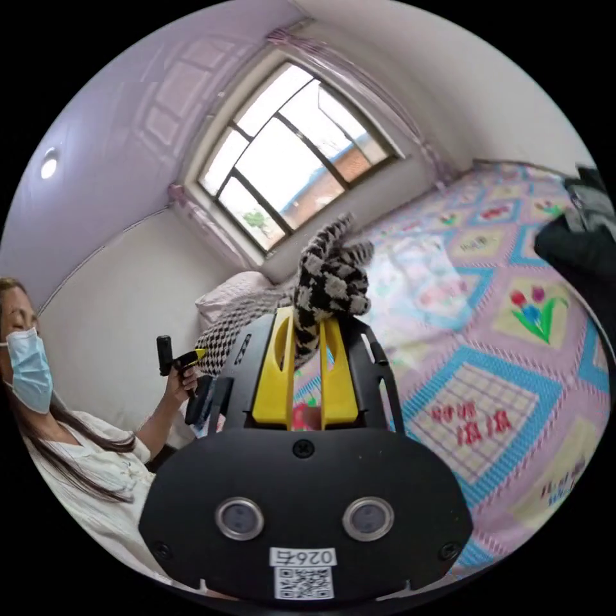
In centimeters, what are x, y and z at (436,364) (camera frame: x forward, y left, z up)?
(25.5, -21.3, -8.5)

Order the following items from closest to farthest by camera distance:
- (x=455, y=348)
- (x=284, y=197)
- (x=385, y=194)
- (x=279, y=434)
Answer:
(x=279, y=434), (x=455, y=348), (x=385, y=194), (x=284, y=197)

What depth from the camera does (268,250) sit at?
2166mm

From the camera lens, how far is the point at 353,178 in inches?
53.28

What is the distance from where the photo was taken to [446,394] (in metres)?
0.204

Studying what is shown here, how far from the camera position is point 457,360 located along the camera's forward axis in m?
0.228

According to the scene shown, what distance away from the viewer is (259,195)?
1.717 m

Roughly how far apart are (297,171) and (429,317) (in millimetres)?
1822

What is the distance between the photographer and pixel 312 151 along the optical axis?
127.7 centimetres

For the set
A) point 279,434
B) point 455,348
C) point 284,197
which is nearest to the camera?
point 279,434

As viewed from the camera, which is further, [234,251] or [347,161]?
[234,251]

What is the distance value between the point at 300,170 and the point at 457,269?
172.4 centimetres

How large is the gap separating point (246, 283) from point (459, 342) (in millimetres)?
2031

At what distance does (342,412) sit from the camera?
0.062 metres

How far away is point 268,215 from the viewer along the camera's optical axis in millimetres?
1859

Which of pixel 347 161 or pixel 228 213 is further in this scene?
pixel 228 213

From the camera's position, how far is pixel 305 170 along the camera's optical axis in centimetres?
142.7

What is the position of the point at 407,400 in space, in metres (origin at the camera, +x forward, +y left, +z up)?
(0.246, -0.156, -0.137)

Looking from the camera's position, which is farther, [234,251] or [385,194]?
[234,251]

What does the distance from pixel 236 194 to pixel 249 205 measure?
0.784 feet

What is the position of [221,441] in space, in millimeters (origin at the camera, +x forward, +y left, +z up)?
(45, 28, -40)

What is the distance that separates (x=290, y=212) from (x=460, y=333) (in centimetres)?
193.6

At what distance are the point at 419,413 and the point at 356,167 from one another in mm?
1813
